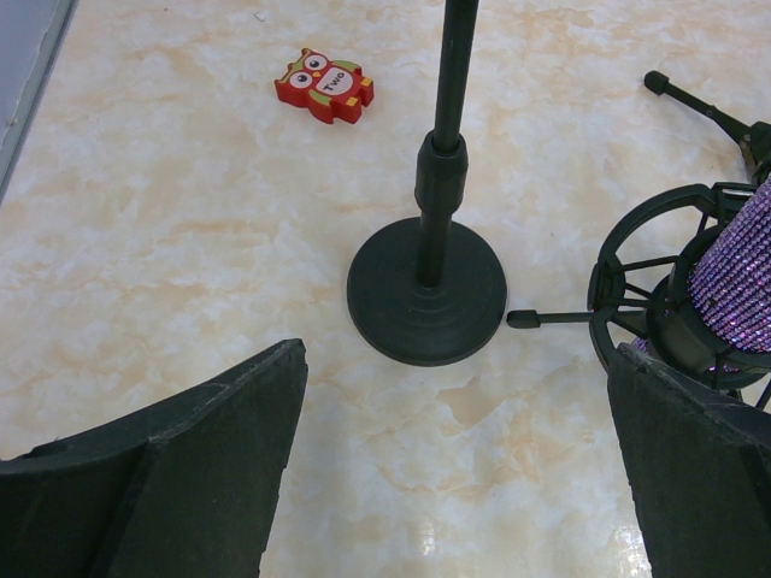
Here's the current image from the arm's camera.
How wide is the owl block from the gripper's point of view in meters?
0.071
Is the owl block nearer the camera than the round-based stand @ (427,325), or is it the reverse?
round-based stand
